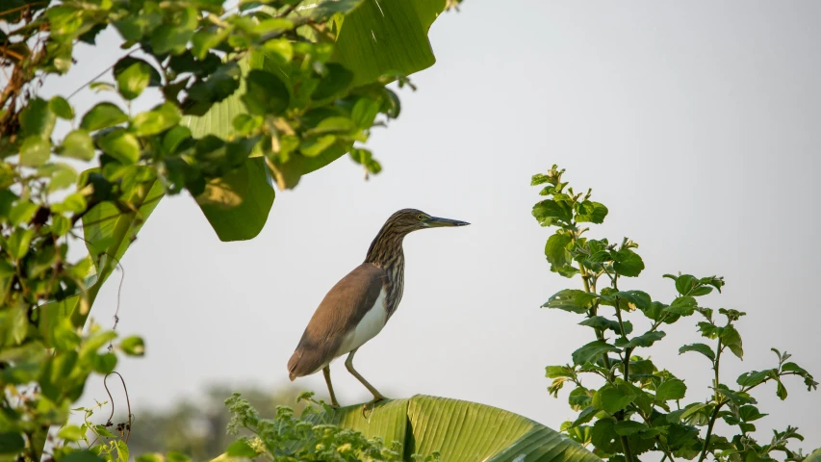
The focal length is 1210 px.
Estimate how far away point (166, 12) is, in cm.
85.9
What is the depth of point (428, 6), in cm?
148.4
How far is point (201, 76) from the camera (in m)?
0.910
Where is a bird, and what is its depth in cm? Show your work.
Position in the image: (361, 303)
Edge pixels: (292, 380), (421, 211)
Apparent span = sqrt((421 - 292)**2 + (380 - 211)**2) = 213 px
Real span ~ 28.0 cm
Distance = focal length * real span / apparent span = 1210 * 28.0 / 213 = 159.1 cm
